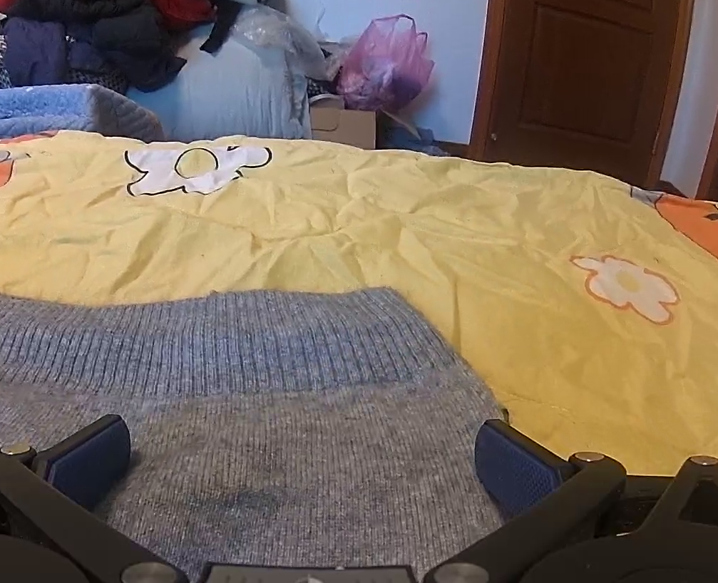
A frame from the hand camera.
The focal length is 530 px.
**How far away does pixel (568, 237) sit from the point where this was shot (inches)? Format: JSON**
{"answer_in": 12.3}

**Pixel (649, 377): less than 3.9 in from camera? Format: JSON**
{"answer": false}

**depth from camera for pixel (658, 177)
I need it in inches. Format: JSON**
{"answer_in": 83.6}

**Depth reading at pixel (132, 54) (inches)? Format: JSON**
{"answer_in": 48.4}

**Could you tell me how far apart pixel (68, 102) and pixel (649, 377) really are (inches)? Format: JSON**
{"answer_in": 25.2}

